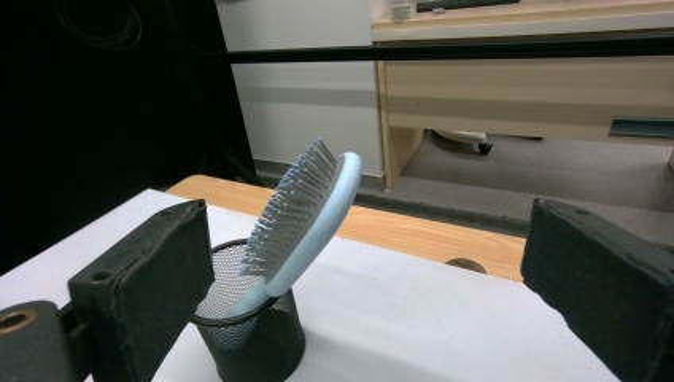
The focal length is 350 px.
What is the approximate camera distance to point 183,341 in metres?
0.340

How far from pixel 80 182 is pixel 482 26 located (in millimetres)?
1485

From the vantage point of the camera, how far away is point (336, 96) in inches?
58.75

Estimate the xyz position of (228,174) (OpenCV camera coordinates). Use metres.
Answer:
(-0.513, -0.077, 1.643)

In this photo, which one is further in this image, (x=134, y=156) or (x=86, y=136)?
(x=134, y=156)

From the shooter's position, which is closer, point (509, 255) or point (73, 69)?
point (509, 255)

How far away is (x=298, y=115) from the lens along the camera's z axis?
163.0 cm

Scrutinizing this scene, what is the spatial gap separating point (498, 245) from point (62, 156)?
1.400 m

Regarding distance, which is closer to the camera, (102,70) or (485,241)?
(485,241)

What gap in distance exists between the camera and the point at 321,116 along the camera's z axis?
157.5cm

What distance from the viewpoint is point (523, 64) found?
3.757 ft

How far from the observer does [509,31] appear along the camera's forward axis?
1.045m

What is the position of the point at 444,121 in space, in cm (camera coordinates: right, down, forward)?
(43.7, -27.8, 139.5)

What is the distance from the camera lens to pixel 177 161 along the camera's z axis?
5.148 feet

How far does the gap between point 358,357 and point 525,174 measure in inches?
63.78

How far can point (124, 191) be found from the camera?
140.6 centimetres

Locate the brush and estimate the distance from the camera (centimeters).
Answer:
[307,210], 19.8 centimeters

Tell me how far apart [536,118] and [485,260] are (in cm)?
103.3
